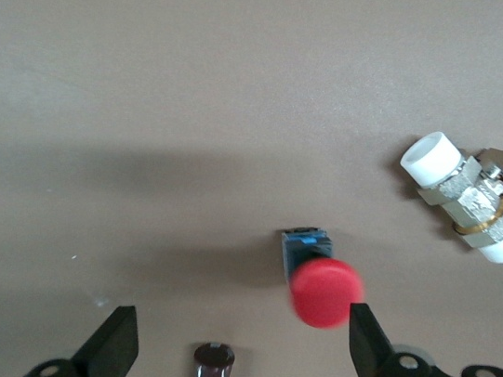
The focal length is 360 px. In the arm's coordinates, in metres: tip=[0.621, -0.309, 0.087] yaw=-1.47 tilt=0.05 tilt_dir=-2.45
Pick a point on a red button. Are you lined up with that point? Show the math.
Red button: at (325, 284)
Spot straight below the gripper: (249, 245)
Offset right in the image: about 0.042 m
Offset up in the image: about 0.001 m
Image right, in the arm's axes = (cos(yaw), sin(yaw)) = (cos(-1.47), sin(-1.47)) = (0.101, -0.995)
Image up, in the arm's axes = (-sin(yaw), cos(yaw)) = (0.995, 0.101)
Move = offset right * image right + offset up * image up = 0.042 * (0.101, -0.995) + 0.001 * (0.995, 0.101) = (0.005, -0.042) m
Goal = tip + move = (0.621, -0.309) + (0.005, -0.042) = (0.626, -0.351) m
Distance to move = sqrt(0.005^2 + (-0.042)^2) = 0.042 m
Lined up (within 0.02 m)? 0.042 >= 0.02, so no
